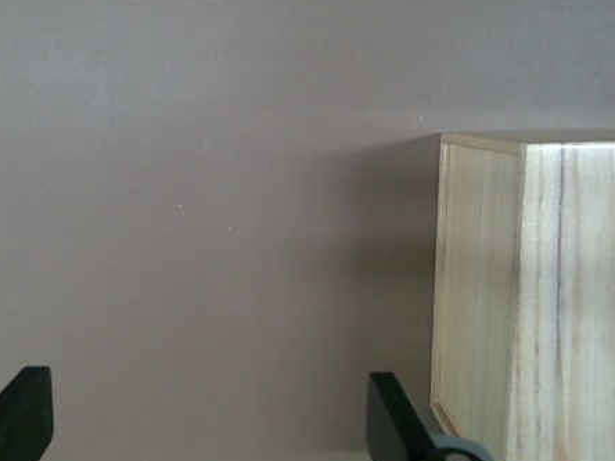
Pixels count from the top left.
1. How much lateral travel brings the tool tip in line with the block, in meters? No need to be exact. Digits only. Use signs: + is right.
0.27
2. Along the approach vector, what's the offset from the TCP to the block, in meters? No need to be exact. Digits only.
0.27
